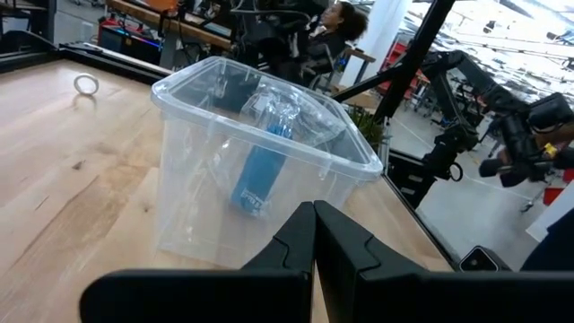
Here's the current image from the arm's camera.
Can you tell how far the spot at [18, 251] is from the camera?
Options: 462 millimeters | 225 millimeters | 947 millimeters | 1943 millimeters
225 millimeters

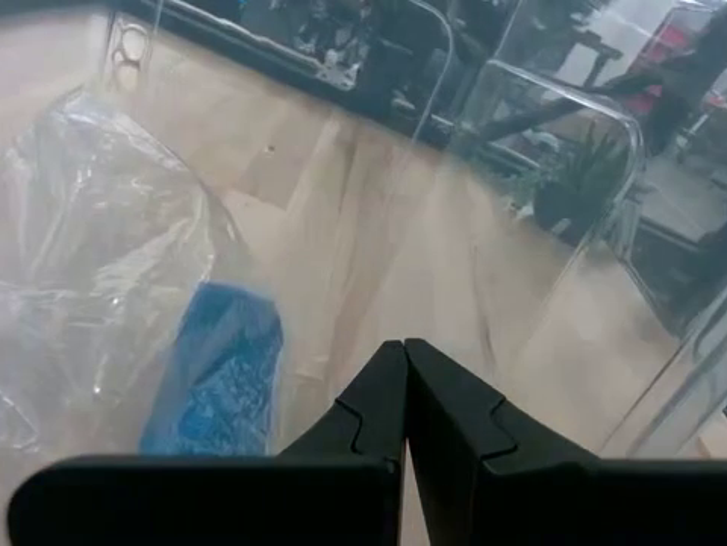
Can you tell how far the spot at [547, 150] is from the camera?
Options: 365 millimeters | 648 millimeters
648 millimeters

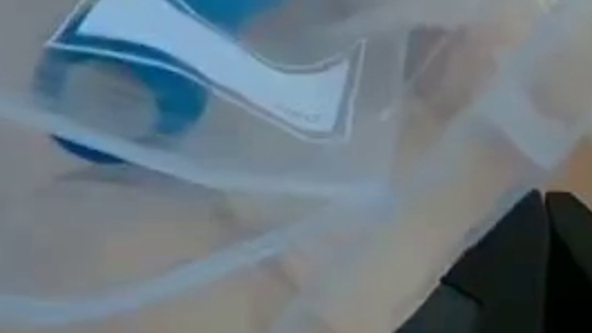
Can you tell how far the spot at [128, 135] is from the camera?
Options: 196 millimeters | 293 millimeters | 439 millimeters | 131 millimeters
293 millimeters

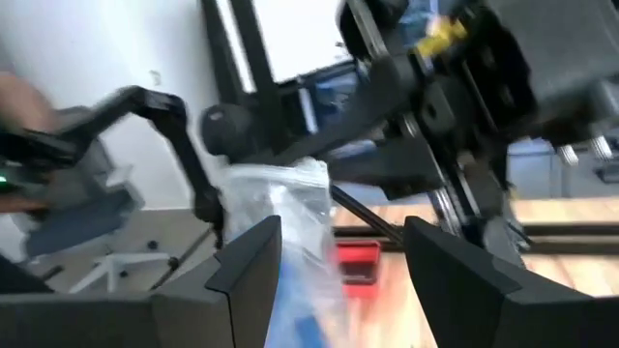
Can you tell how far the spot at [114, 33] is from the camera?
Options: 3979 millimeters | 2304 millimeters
2304 millimeters

